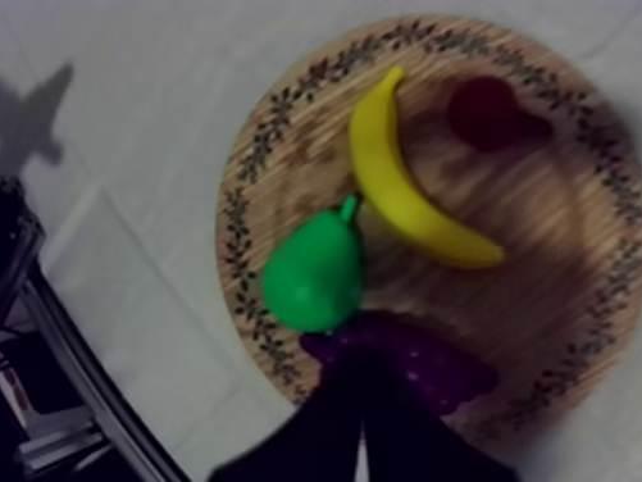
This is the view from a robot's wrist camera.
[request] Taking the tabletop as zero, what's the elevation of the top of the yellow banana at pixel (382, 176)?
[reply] Its top is 35 millimetres up.
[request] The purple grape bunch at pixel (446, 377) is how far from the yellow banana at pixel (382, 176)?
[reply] Straight line: 129 millimetres.
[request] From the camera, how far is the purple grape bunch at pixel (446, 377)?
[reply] Around 286 millimetres.
